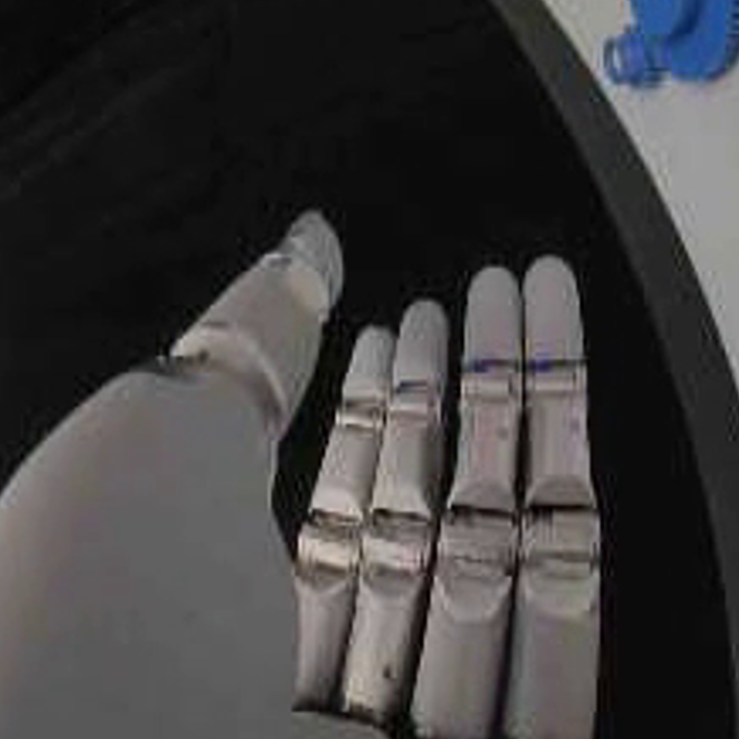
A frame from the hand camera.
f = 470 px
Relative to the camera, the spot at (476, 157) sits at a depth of 0.712 m.
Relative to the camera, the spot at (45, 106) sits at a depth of 1.029 m.
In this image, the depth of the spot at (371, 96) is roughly 0.786 m.
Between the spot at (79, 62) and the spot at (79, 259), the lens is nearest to the spot at (79, 259).
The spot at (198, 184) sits 0.802 m from the camera.
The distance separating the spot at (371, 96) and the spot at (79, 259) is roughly 0.629 m.
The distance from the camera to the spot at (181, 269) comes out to 0.751 m.
